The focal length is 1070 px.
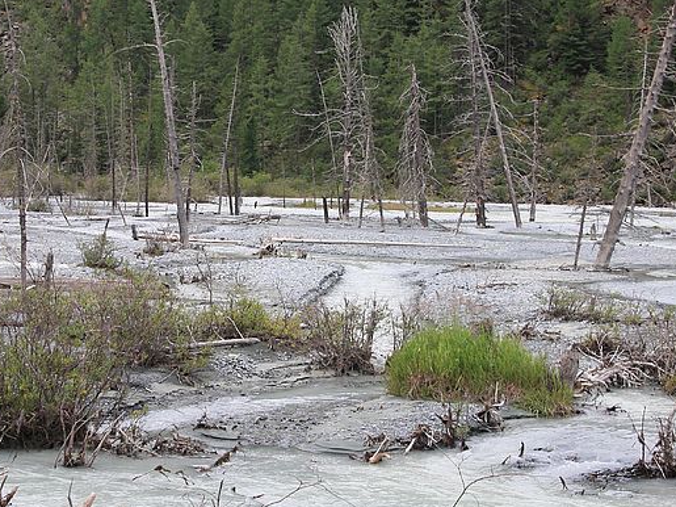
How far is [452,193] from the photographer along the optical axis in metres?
60.4

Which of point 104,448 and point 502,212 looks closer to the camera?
point 104,448

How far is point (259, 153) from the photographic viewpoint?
73302 mm

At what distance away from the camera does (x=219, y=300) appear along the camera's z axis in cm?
1698

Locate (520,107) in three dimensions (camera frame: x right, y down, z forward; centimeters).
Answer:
(1181, -948, 6938)

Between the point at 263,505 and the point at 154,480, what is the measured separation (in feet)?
3.42

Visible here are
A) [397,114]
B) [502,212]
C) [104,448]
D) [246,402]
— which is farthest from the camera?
[397,114]

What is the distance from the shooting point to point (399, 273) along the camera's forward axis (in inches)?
912

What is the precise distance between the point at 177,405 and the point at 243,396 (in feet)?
2.70

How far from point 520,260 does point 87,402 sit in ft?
59.5

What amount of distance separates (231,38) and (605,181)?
33815mm

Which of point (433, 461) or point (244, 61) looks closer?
point (433, 461)

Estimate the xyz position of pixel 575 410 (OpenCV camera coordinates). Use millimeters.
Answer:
(2350, 1553, 10624)

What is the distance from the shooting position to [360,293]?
19.5 m

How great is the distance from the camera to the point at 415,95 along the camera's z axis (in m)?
36.0

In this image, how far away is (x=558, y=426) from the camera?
1010cm

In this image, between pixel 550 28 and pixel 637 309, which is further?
pixel 550 28

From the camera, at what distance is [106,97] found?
7472 centimetres

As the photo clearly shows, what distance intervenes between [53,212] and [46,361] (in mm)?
40959

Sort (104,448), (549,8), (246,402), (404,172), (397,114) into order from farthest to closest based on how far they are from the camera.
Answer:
(549,8) → (397,114) → (404,172) → (246,402) → (104,448)

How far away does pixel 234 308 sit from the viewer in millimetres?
14223

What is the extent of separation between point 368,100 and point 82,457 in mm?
36687

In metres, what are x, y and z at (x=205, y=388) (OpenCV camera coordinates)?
(-1.46, 1.48, 11.65)
